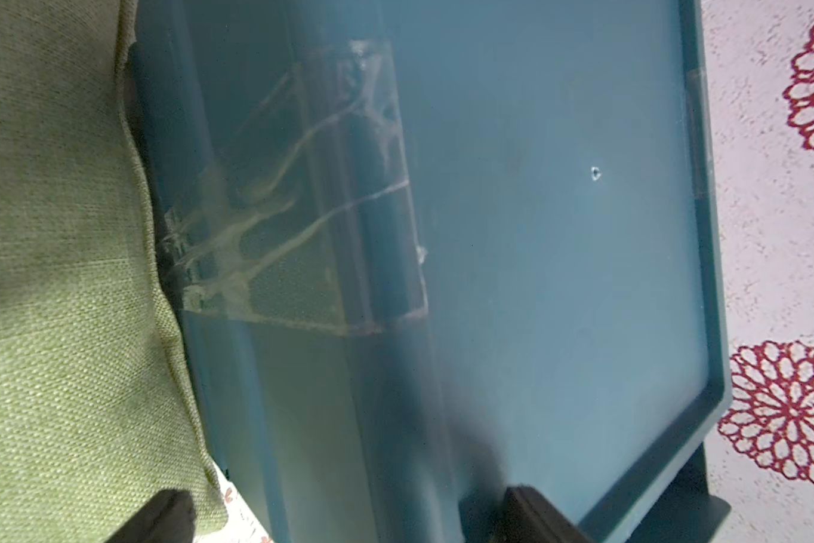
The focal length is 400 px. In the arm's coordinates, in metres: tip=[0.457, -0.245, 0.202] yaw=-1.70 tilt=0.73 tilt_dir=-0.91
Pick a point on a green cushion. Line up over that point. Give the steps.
Green cushion: at (3, 409)
Spot straight below the gripper: (355, 509)
Gap right in the picture: about -0.077 m
Gap up in the picture: about 0.013 m
Picture right, in the arm's axes = (cos(yaw), sin(yaw)) = (cos(-1.70), sin(-1.70)) = (-0.129, -0.992)
Picture up, in the arm's axes = (-sin(yaw), cos(yaw)) = (0.992, -0.129)
Move = gap right * picture right + gap up * picture up = -0.077 * (-0.129, -0.992) + 0.013 * (0.992, -0.129) = (0.023, 0.075) m
New position = tip + move = (0.457, -0.245) + (0.023, 0.075) = (0.480, -0.170) m
Distance to move = sqrt(0.023^2 + 0.075^2) = 0.078 m
Lined up before moving (within 0.02 m)? 0.078 >= 0.02, so no
